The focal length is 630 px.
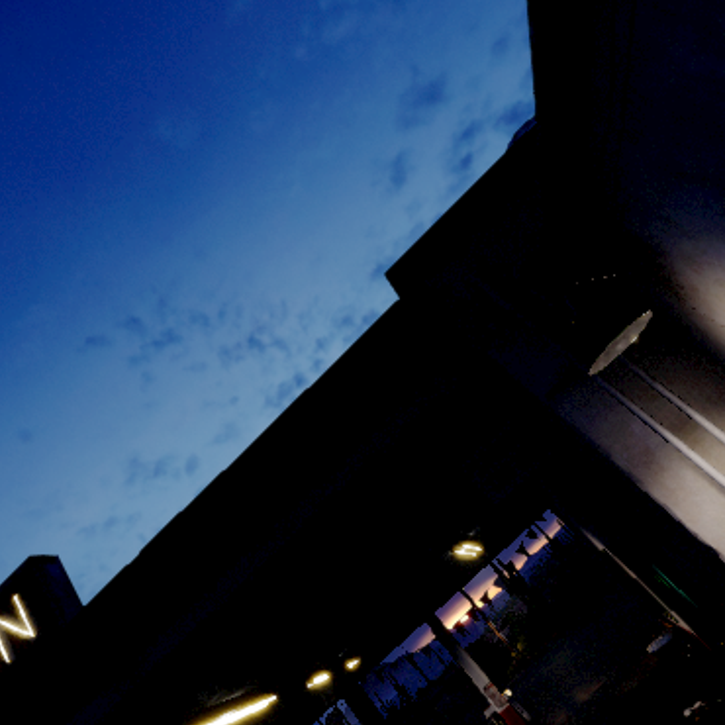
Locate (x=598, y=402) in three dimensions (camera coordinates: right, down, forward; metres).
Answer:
(1.53, 0.27, 4.38)

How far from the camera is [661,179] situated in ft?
10.2

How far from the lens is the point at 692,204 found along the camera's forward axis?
307 cm

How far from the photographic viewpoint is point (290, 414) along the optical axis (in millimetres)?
4904

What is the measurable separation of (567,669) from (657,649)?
16119mm

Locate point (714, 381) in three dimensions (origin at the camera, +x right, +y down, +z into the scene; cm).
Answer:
(217, 12, 423)

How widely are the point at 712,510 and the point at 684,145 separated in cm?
230

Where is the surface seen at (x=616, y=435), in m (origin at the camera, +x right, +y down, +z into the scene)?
(1.61, 0.48, 4.29)

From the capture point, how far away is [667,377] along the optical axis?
14.1ft

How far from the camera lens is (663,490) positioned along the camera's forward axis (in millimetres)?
4124

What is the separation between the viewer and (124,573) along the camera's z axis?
16.1 ft

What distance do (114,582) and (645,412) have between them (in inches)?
163

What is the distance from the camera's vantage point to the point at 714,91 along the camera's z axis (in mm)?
2412

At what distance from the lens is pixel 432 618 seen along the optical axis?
45.3 ft

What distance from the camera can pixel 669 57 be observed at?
2442mm
